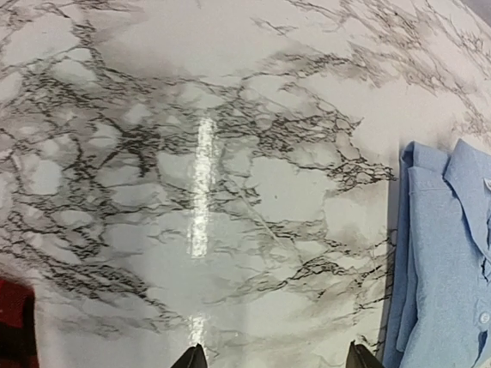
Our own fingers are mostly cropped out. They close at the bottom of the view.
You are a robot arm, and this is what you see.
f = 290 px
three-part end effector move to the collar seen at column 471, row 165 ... 184 mm to the right, 31 mm up and 161 mm forward
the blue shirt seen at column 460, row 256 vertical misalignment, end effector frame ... 40 mm down
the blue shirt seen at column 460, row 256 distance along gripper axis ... 120 mm
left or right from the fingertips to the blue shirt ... right
